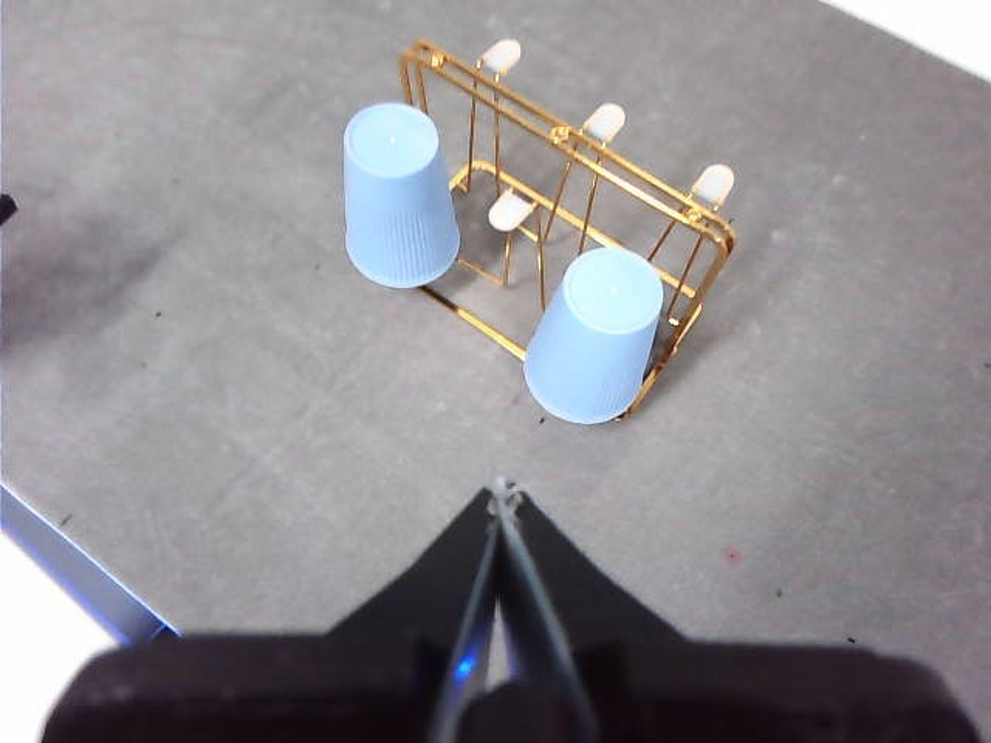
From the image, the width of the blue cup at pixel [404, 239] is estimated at 6.4 cm.
